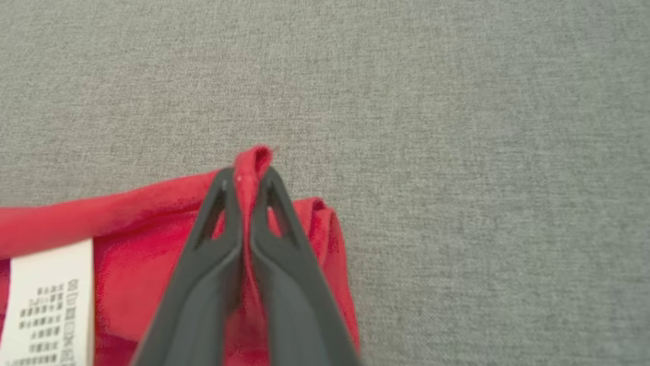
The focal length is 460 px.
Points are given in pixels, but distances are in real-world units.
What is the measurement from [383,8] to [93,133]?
0.147m

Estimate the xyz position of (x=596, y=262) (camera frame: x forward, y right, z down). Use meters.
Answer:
(0.160, 0.082, 0.024)

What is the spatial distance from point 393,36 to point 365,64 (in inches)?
0.81

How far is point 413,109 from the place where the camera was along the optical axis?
0.188 m

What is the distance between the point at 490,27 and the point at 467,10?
0.54 inches

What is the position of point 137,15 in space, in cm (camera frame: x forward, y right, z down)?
(23.0, -10.2, -9.3)

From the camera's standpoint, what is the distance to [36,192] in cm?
17.7

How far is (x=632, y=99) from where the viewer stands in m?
0.187

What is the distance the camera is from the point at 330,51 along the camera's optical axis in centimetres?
20.5

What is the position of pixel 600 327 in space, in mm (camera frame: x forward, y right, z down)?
(151, 78, 41)

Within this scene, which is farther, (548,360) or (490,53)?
(490,53)

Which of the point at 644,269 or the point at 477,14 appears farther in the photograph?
the point at 477,14

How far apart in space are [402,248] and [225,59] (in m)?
0.115

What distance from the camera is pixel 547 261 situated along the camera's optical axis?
0.160 metres

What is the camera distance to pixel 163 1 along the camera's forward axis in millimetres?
234

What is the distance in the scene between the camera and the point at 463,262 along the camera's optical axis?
0.527 feet

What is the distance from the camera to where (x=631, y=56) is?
7.72 inches

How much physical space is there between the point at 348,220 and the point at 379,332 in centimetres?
3.7

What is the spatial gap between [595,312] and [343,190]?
82 millimetres

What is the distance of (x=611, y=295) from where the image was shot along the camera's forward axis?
15.5cm

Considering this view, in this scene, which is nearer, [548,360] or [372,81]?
[548,360]
